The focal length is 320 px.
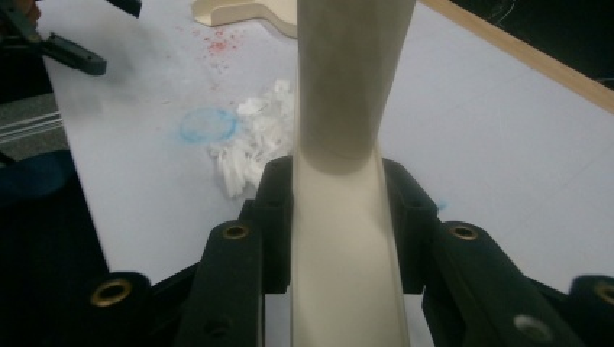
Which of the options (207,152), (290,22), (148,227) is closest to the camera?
(148,227)

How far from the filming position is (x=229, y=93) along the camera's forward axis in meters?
0.31

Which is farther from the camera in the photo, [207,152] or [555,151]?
[555,151]

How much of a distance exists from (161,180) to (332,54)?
0.688ft

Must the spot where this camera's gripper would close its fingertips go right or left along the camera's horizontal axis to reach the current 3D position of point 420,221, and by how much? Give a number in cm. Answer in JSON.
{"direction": "right", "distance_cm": 2.0}

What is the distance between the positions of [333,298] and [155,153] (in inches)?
8.93

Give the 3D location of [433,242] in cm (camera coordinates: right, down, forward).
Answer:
(3.0, 1.6, 7.4)

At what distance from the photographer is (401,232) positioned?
8.2cm

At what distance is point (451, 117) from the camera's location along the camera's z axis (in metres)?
0.32

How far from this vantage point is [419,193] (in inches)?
3.44

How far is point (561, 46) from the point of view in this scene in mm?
1365

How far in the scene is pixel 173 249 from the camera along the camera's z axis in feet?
0.68

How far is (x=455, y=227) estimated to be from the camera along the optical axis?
0.246 ft

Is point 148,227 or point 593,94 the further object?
point 593,94

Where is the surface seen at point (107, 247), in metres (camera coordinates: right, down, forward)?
(-0.130, 0.049, 0.206)

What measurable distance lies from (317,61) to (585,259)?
27.5 cm

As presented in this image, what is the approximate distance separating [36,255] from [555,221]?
415 millimetres

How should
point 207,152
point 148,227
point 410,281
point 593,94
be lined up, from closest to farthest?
point 410,281
point 148,227
point 207,152
point 593,94

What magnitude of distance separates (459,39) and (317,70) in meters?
0.43

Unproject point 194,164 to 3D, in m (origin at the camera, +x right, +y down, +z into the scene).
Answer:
(-0.089, -0.008, 0.253)

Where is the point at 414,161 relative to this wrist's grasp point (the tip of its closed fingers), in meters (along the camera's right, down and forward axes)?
(0.087, -0.020, 0.164)

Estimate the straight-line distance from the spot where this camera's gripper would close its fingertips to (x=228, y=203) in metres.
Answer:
0.14

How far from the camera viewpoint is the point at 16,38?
0.23m

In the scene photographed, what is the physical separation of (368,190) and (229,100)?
0.796 ft

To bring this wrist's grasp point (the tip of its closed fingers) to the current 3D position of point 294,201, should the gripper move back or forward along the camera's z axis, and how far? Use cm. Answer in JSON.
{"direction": "back", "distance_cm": 2.1}

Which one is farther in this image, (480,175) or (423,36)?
(423,36)

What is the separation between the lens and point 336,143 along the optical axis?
9.2 centimetres
